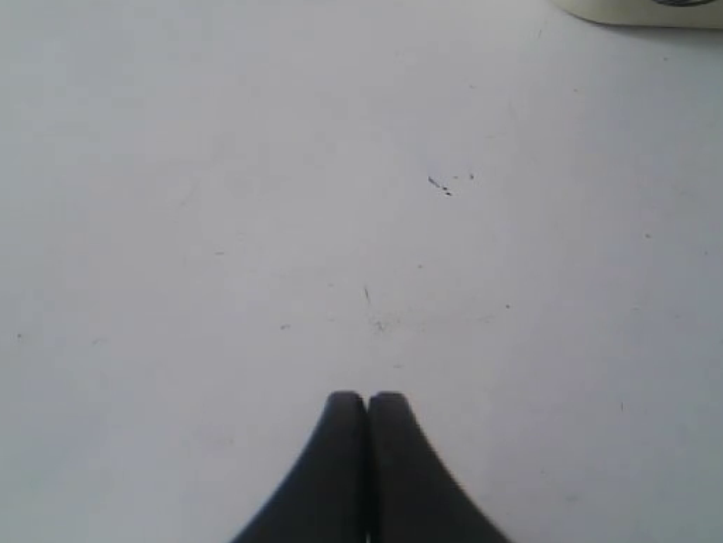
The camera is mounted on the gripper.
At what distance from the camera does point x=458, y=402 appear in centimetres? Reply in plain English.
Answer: It's 25.6cm away.
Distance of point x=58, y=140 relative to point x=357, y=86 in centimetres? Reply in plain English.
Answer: That's roughly 15.8cm.
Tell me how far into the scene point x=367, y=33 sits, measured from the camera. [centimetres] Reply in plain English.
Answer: The camera is 41.9cm from point x=367, y=33.
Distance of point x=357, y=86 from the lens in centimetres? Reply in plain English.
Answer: It's roughly 38.6cm from the lens.
